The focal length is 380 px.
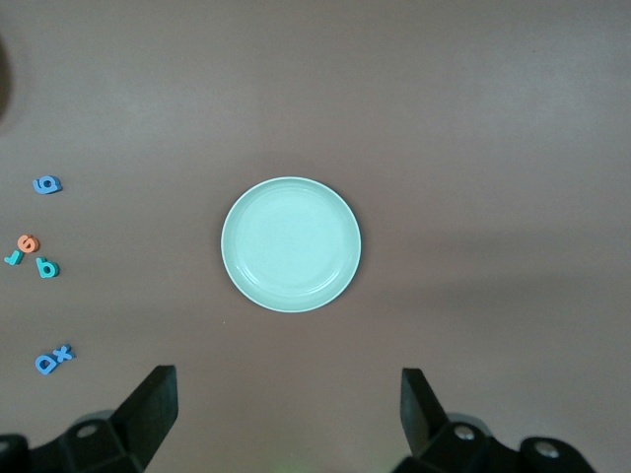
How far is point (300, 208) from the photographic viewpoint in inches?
21.72

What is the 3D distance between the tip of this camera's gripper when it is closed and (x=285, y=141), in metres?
0.424

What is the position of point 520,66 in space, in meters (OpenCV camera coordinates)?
(0.274, -0.233, 0.513)

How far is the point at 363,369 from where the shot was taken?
61.0 cm

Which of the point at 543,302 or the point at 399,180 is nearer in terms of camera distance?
the point at 399,180

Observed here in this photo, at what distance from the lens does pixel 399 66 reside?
0.515 metres

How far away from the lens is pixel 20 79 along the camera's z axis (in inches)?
20.64

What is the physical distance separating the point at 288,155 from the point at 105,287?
349 millimetres

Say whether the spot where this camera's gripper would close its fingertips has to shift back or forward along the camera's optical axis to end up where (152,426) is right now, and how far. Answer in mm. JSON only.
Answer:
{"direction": "back", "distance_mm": 36}

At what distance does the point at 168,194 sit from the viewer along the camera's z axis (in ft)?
1.822

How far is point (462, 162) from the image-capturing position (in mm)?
541

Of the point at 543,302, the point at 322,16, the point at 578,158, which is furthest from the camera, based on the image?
the point at 543,302

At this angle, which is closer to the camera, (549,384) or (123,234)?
(123,234)

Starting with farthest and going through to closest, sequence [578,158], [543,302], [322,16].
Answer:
[543,302] → [578,158] → [322,16]

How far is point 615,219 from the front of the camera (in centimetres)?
55.5

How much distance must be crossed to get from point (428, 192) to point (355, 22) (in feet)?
0.826

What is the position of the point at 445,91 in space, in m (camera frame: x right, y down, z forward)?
(0.175, -0.202, 0.521)

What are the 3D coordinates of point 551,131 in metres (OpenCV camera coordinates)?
(0.328, -0.150, 0.531)

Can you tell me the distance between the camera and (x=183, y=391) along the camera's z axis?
623 mm

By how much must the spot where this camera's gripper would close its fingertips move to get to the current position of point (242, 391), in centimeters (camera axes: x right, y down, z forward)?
(-11.3, 19.2, 45.7)

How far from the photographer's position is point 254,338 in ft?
1.972

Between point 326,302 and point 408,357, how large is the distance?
168 millimetres

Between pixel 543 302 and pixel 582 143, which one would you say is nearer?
pixel 582 143

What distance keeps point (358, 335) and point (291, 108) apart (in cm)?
35.4

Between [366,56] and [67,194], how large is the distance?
47.2 centimetres

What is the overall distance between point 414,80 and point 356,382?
0.465 meters

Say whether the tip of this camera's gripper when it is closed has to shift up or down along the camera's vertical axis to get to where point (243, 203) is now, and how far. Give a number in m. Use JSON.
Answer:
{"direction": "up", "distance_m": 0.109}
